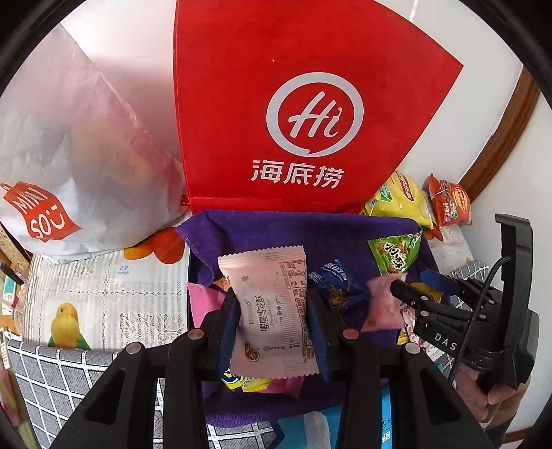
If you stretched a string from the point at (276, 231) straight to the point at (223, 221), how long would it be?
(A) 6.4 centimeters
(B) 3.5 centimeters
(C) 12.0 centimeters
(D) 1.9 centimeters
(A) 6.4 centimeters
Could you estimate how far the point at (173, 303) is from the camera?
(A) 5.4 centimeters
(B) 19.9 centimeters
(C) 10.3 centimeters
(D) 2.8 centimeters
(B) 19.9 centimeters
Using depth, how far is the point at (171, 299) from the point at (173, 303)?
0.4 centimeters
